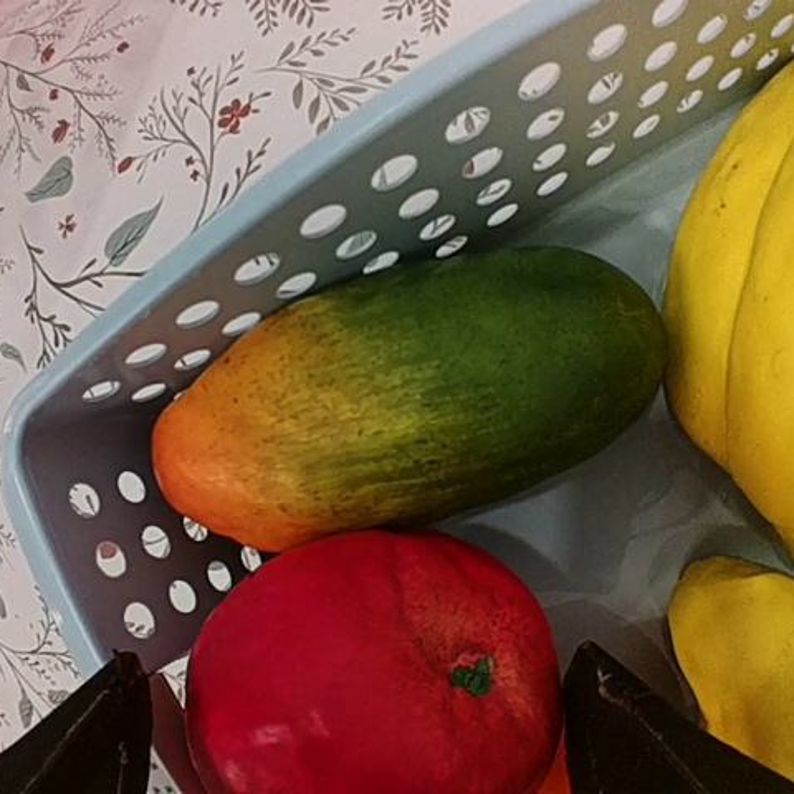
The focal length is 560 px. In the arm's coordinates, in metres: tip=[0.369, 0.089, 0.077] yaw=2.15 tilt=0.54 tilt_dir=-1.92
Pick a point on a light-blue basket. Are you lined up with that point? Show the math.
Light-blue basket: at (561, 98)
Spot straight below the gripper: (355, 681)
Offset right in the image ≈ 0.038 m
Offset up in the image ≈ 0.104 m
Image right, in the arm's axes = (cos(yaw), sin(yaw)) = (cos(2.15), sin(2.15)) = (-0.547, 0.837)
Image up, in the arm's axes = (-sin(yaw), cos(yaw)) = (-0.837, -0.547)
Move = offset right × image right + offset up × image up = 0.038 × (-0.547, 0.837) + 0.104 × (-0.837, -0.547) = (-0.108, -0.025) m
New position = tip + move = (0.369, 0.089) + (-0.108, -0.025) = (0.261, 0.064) m
Distance to move = √((-0.108)² + (-0.025)²) = 0.111 m
Lined up (within 0.02 m)? 0.111 ≥ 0.02, so no
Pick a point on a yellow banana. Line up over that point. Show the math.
Yellow banana: at (770, 288)
Spot straight below the gripper: (355, 681)
Offset right in the image ≈ 0.074 m
Offset up in the image ≈ 0.069 m
Image right, in the arm's axes = (cos(yaw), sin(yaw)) = (cos(2.15), sin(2.15)) = (-0.547, 0.837)
Image up, in the arm's axes = (-sin(yaw), cos(yaw)) = (-0.837, -0.547)
Move = offset right × image right + offset up × image up = 0.074 × (-0.547, 0.837) + 0.069 × (-0.837, -0.547) = (-0.098, 0.024) m
New position = tip + move = (0.369, 0.089) + (-0.098, 0.024) = (0.271, 0.113) m
Distance to move = √((-0.098)² + 0.024²) = 0.101 m
Lined up before the move (within 0.02 m)? 0.101 ≥ 0.02, so no
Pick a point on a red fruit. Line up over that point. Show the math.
Red fruit: at (381, 662)
Spot straight below the gripper: (355, 681)
Offset right in the image ≈ 0.008 m
Offset up in the image ≈ 0.011 m
Image right, in the arm's axes = (cos(yaw), sin(yaw)) = (cos(2.15), sin(2.15)) = (-0.547, 0.837)
Image up, in the arm's axes = (-sin(yaw), cos(yaw)) = (-0.837, -0.547)
Move = offset right × image right + offset up × image up = 0.008 × (-0.547, 0.837) + 0.011 × (-0.837, -0.547) = (-0.014, 0.001) m
New position = tip + move = (0.369, 0.089) + (-0.014, 0.001) = (0.355, 0.090) m
Distance to move = √((-0.014)² + 0.001²) = 0.014 m
Lined up before the move (within 0.02 m)? 0.014 < 0.02, so yes
